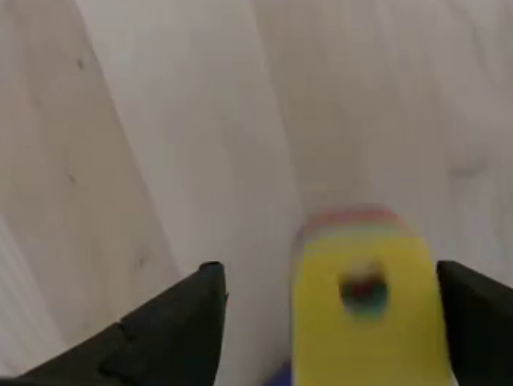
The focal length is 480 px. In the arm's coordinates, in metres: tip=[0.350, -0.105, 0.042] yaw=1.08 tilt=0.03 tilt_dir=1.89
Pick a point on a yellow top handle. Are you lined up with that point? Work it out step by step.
Yellow top handle: pixel (368, 358)
Going straight down, the gripper lands at: (327, 280)
Gap right in the image ≈ 0.005 m
Gap up in the image ≈ -0.003 m
Image right, in the arm's axes = (cos(yaw), sin(yaw)) = (cos(1.08), sin(1.08)) = (0.471, 0.882)
Image up, in the arm's axes = (-sin(yaw), cos(yaw)) = (-0.882, 0.471)
Move = gap right × image right + gap up × image up = 0.005 × (0.471, 0.882) + (-0.003) × (-0.882, 0.471) = (0.005, 0.003) m
Goal = tip + move = (0.350, -0.105) + (0.005, 0.003) = (0.355, -0.102) m
Distance to move = √(0.005² + 0.003²) = 0.006 m
Lined up (within 0.02 m)? 0.006 < 0.02, so yes
